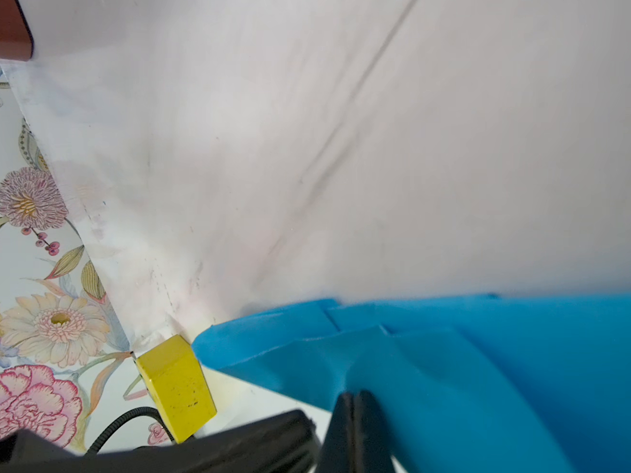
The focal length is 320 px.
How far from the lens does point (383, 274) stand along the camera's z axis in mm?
71

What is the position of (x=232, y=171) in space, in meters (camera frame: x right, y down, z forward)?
(-0.025, -0.019, 0.103)

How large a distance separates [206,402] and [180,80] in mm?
219

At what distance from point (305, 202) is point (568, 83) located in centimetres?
5.8

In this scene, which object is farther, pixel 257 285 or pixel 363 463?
pixel 257 285

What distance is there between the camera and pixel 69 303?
1.913ft

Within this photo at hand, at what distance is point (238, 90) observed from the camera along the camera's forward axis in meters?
0.084

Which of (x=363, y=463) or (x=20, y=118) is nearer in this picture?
(x=363, y=463)

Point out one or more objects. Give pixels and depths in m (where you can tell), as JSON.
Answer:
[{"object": "blue paper", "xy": [601, 378]}, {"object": "yellow block", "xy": [177, 388], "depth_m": 0.235}]

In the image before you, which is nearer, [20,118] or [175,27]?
[175,27]

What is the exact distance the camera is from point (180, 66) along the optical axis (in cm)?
10.3

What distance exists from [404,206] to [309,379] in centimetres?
7.7

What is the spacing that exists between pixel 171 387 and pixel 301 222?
0.199 meters

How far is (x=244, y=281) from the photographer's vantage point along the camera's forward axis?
129 mm

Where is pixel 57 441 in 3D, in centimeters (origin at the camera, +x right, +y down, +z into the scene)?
(-41.5, 31.4, 59.0)

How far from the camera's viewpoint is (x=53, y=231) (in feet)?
1.846

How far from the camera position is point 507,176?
0.044 metres

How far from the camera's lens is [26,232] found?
54.4cm
